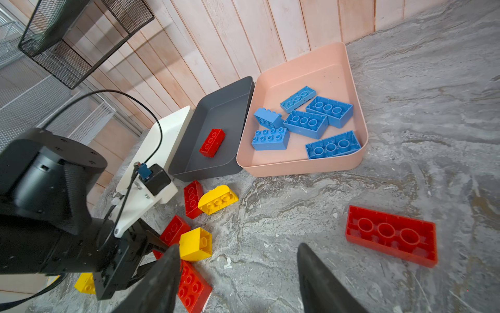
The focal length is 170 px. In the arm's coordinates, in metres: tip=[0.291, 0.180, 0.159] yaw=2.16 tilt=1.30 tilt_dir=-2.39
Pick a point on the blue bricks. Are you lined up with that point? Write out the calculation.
Blue bricks: at (306, 123)
Where the gripper would land if lowered straight down: (306, 294)
Gap right in the image ≈ 0.066 m
Gap up in the image ≈ 0.205 m
Image right, in the arm's axes = (cos(yaw), sin(yaw)) = (cos(2.16), sin(2.16)) = (-0.556, 0.831)
Image up, in the arm's axes = (-sin(yaw), cos(yaw)) = (-0.831, -0.556)
Move = gap right × image right + gap up × image up = 0.066 × (-0.556, 0.831) + 0.205 × (-0.831, -0.556) = (-0.207, -0.059) m
Goal = tip + move = (0.291, 0.180) + (-0.207, -0.059) = (0.084, 0.121) m
Distance to move = √((-0.207)² + (-0.059)²) = 0.215 m
Lined up (within 0.02 m)? 0.215 ≥ 0.02, so no
